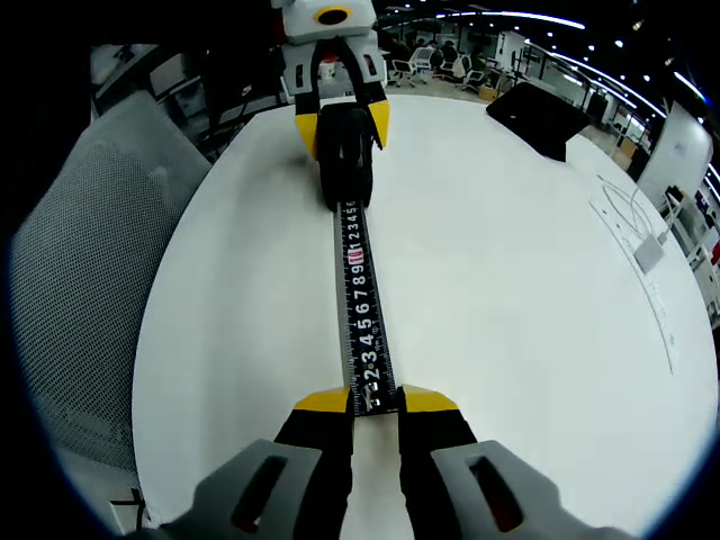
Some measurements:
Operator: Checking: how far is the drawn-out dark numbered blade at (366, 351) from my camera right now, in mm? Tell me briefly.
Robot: In this image, the depth of the drawn-out dark numbered blade at (366, 351) is roughly 130mm.
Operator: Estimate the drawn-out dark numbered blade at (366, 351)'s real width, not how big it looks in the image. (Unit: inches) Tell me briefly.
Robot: In reality, the drawn-out dark numbered blade at (366, 351) is 1in wide.
